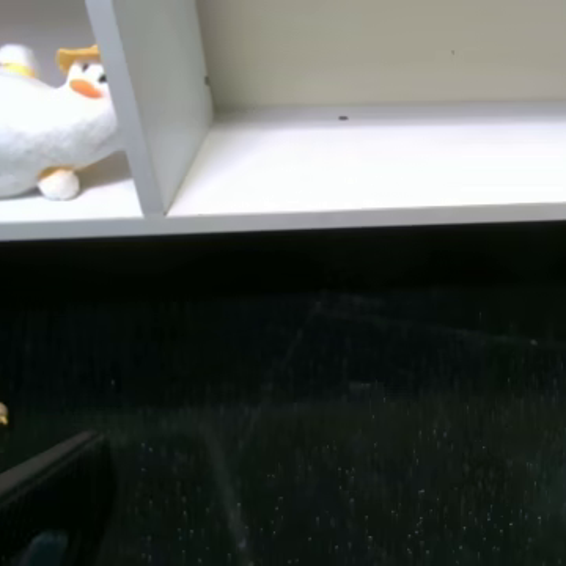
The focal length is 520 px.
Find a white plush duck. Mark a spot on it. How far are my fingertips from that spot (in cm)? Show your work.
Where the fingertips would meet: pixel (360, 446), depth ≈ 9.9 cm
White plush duck: pixel (18, 132), depth ≈ 28.5 cm
Ahead = object depth - fingertip depth = 28.5 - 9.9 = 18.6 cm
Right of the fingertips ≈ -19.1 cm
Down from the fingertips ≈ -11.7 cm
Straight-line distance = sqrt(ahead^2 + right^2 + down^2) = sqrt(18.6^2 + (-19.1)^2 + (-11.7)^2) = 29.1 cm
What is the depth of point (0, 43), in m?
0.363
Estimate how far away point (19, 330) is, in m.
0.355
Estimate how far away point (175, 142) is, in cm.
32.1
